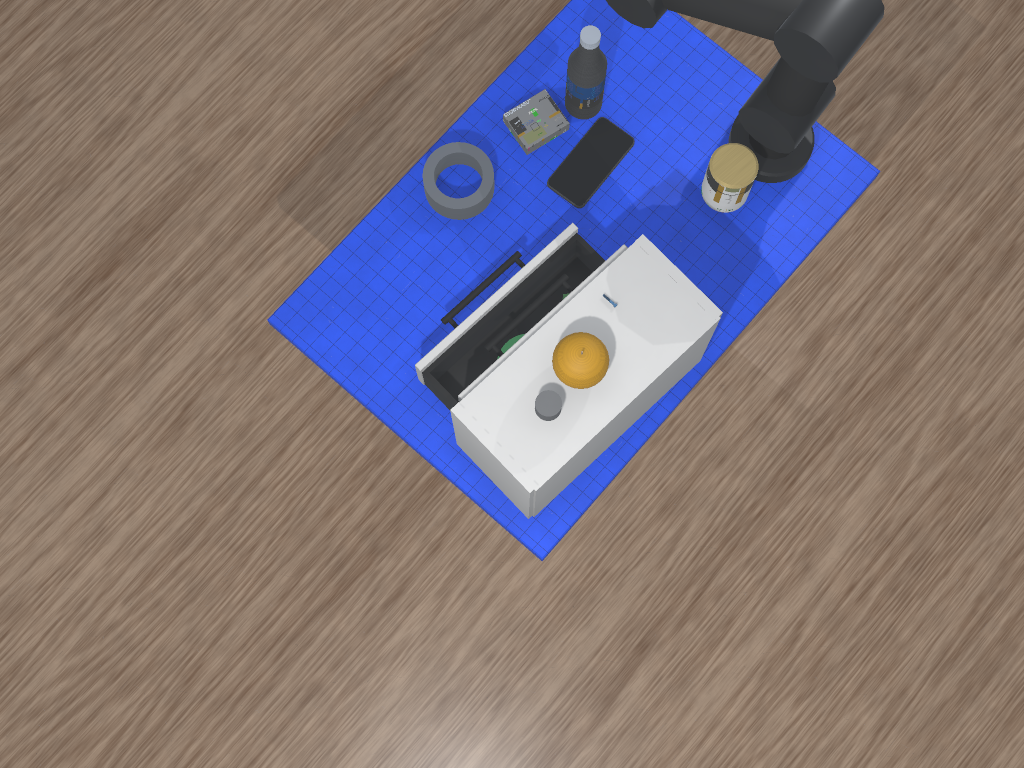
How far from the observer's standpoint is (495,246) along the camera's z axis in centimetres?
231.4

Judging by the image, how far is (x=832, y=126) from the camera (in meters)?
3.233

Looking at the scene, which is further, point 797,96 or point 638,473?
point 638,473

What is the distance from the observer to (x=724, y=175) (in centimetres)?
222.4

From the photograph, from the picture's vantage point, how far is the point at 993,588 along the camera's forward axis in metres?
2.992

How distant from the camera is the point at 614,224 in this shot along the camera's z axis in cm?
232.2

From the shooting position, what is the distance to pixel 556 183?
7.643 feet

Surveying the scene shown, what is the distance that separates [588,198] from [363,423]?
94.4cm

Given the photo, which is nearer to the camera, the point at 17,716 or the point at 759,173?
the point at 759,173

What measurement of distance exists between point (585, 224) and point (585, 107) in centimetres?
18.3

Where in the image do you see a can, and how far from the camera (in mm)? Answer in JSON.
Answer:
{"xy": [729, 177], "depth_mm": 2223}

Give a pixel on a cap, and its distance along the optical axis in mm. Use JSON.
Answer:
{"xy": [548, 405], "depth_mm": 1985}

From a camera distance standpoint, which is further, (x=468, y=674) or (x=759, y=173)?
(x=468, y=674)

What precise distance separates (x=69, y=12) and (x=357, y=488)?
126.9cm

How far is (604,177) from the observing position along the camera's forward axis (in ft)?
7.651

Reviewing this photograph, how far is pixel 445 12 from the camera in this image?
3301 mm

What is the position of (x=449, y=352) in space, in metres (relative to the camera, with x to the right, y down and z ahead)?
(-0.092, -0.046, 2.180)

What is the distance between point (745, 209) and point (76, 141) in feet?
5.310

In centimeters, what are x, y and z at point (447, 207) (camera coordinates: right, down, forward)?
(-9.9, -27.2, 227.8)
